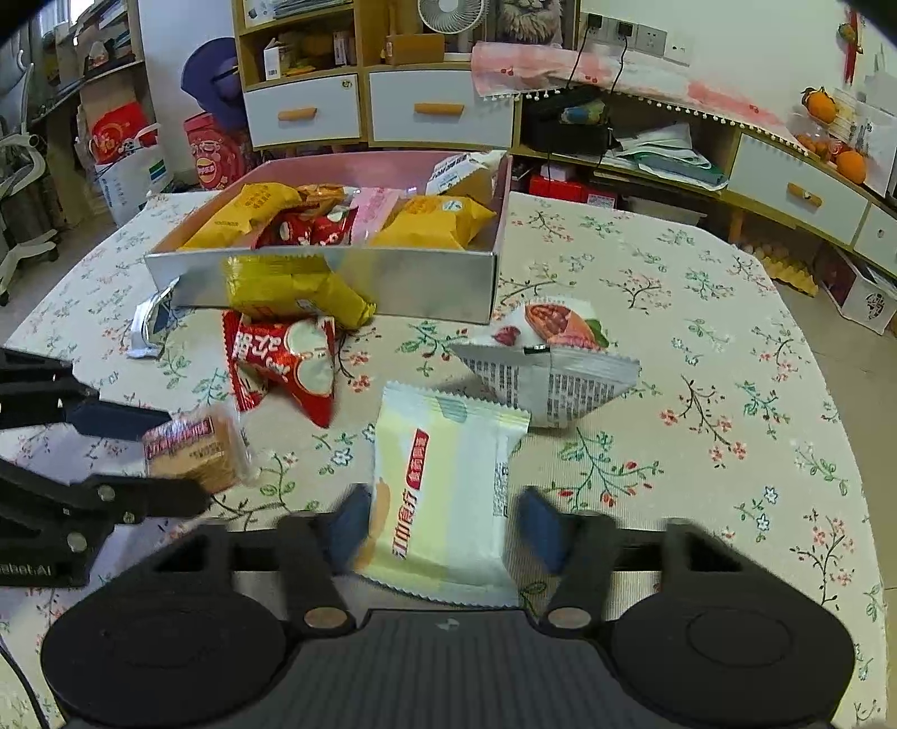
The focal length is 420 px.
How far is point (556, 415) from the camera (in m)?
0.17
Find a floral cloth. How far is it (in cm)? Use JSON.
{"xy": [727, 436], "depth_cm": 18.3}
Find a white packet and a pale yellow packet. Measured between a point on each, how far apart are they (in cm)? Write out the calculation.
White packet: at (559, 383), depth ≈ 16.0 cm
Pale yellow packet: at (443, 449), depth ≈ 15.6 cm
Offset in the image plane ≈ 5.2 cm
Depth offset = 16.0 − 15.6 = 0.4 cm
Distance = √(offset in the image plane² + depth offset²) = √(5.2² + 0.4²) = 5.2 cm
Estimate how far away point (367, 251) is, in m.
0.21
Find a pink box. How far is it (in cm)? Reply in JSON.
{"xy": [409, 282], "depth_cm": 21.8}
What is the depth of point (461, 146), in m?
0.89
